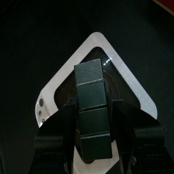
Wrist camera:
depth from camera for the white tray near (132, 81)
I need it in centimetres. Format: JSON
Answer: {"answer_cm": 15.4}
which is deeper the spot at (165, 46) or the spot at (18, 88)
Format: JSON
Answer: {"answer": "spot at (18, 88)"}
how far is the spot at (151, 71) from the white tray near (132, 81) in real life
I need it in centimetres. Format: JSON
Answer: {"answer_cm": 3.1}
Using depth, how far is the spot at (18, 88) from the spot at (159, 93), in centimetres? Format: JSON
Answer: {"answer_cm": 24.2}
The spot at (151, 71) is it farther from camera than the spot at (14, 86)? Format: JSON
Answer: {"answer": false}
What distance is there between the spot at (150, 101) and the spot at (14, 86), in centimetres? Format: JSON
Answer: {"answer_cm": 24.0}
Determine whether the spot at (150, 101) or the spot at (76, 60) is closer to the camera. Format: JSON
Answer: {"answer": "spot at (150, 101)"}
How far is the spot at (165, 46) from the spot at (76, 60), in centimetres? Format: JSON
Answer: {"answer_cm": 13.6}
